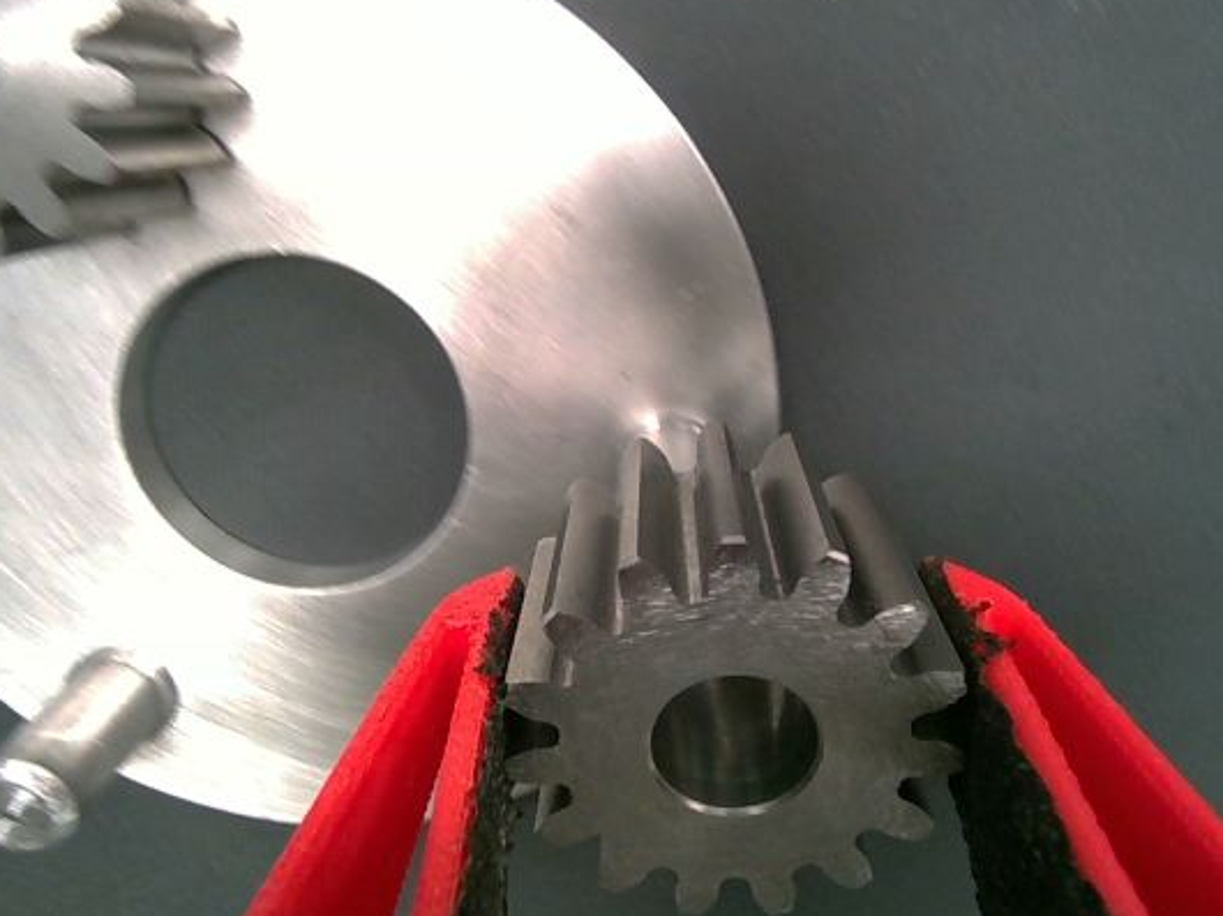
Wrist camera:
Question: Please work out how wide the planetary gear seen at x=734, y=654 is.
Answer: 3.9 centimeters

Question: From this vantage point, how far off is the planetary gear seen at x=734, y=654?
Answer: 7.6 centimeters

